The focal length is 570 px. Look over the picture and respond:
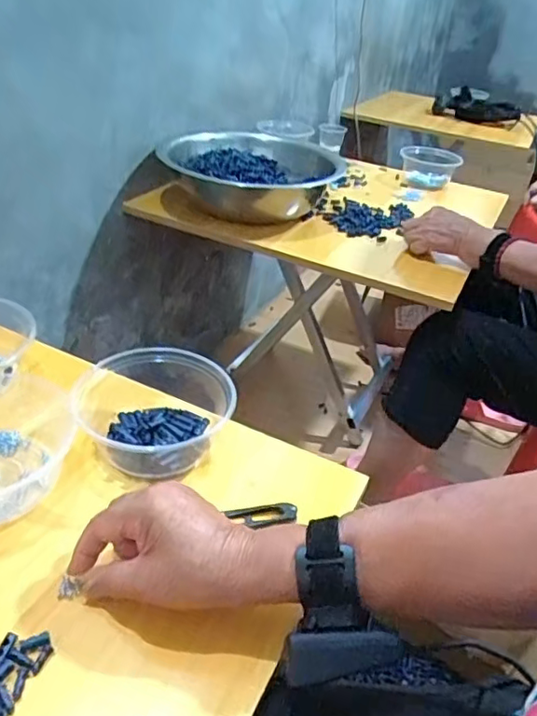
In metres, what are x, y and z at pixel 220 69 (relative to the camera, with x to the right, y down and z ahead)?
(-0.095, -0.572, 1.127)

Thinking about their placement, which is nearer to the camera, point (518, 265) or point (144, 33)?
point (518, 265)

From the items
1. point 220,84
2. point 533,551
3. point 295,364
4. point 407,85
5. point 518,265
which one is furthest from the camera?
point 407,85

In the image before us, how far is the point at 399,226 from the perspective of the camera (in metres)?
1.006

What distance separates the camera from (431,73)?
91.24 inches

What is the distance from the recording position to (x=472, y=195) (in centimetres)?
124.6

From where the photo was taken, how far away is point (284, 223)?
38.20 inches

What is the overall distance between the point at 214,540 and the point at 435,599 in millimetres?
138

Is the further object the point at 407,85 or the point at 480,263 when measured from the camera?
the point at 407,85

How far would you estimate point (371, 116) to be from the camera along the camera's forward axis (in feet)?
5.464

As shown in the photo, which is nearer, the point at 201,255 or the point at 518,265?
the point at 518,265

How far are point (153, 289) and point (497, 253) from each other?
2.142 feet

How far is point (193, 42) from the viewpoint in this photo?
3.458ft

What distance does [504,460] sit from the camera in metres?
1.290

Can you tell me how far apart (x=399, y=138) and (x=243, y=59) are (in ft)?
2.594

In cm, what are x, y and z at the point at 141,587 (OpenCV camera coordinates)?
(-8.3, 15.1, 37.3)

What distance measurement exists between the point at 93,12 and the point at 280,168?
1.295 feet

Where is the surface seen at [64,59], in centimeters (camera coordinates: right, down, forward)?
(-29.5, -43.3, 82.4)

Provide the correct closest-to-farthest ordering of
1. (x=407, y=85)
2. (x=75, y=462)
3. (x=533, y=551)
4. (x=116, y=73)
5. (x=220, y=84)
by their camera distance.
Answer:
(x=533, y=551) < (x=75, y=462) < (x=116, y=73) < (x=220, y=84) < (x=407, y=85)

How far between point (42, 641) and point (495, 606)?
0.277m

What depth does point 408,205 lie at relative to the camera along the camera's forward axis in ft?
3.588

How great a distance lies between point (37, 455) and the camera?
1.621 feet

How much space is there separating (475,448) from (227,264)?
73.4 centimetres
